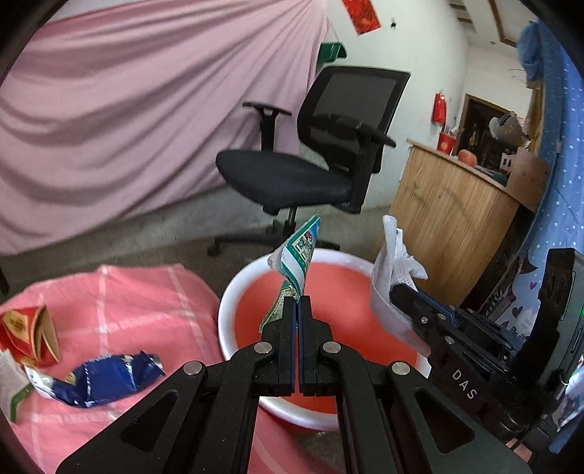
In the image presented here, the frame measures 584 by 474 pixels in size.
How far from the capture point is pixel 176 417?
0.042 meters

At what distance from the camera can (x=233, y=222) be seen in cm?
118.4

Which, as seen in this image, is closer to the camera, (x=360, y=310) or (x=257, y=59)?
(x=360, y=310)

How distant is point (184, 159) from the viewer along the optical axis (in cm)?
76.7

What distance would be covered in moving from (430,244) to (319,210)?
102.1 cm

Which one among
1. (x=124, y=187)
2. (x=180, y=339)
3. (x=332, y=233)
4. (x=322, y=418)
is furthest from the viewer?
(x=332, y=233)

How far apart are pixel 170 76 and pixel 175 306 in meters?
0.831

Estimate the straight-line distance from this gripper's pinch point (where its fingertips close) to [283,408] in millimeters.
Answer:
103

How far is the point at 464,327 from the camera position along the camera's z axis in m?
0.121

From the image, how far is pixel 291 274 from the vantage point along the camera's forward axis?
5.21 inches

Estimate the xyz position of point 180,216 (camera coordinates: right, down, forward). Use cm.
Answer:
(-54.0, -14.0, 97.6)

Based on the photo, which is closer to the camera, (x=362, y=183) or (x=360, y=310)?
(x=360, y=310)

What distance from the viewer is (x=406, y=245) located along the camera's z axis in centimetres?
67.7

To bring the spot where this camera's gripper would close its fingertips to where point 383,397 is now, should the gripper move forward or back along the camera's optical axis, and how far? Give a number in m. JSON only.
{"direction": "back", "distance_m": 0.069}

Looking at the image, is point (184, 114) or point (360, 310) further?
point (184, 114)

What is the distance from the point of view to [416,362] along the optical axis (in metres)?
0.214

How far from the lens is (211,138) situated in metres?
0.793

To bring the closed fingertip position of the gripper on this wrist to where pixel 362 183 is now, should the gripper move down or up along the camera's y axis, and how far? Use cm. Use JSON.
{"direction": "up", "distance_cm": 20.9}

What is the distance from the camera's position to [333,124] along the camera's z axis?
78.5 cm

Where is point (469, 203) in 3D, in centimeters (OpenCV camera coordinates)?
(50.5, -12.2, 48.3)

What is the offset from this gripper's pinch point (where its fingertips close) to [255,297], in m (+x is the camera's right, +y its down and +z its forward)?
(-0.051, 0.035, 0.163)

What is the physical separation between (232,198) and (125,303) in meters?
0.973

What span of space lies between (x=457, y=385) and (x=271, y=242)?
89.3 cm

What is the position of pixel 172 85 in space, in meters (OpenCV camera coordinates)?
(-0.450, -0.598, 0.579)

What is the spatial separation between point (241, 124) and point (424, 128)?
6.587 feet

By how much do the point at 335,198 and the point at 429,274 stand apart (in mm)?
402

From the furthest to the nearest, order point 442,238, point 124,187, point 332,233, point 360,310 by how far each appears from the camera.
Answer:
point 332,233, point 124,187, point 442,238, point 360,310
